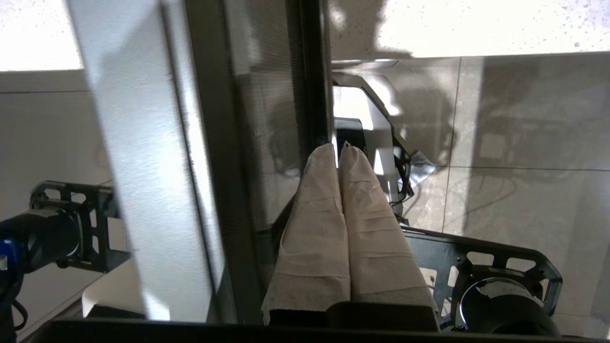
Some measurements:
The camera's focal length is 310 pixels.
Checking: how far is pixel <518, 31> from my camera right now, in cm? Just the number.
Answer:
28.6
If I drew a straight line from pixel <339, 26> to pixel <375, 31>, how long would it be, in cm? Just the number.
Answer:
3.8
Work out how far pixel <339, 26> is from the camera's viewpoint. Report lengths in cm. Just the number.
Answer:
31.7
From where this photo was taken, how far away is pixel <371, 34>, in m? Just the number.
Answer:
0.312
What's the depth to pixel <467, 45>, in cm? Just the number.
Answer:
29.7
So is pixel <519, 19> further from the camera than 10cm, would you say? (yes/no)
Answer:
Yes.
